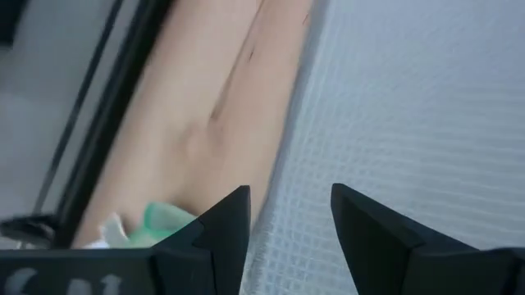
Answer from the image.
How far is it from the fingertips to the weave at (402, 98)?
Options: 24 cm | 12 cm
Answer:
12 cm
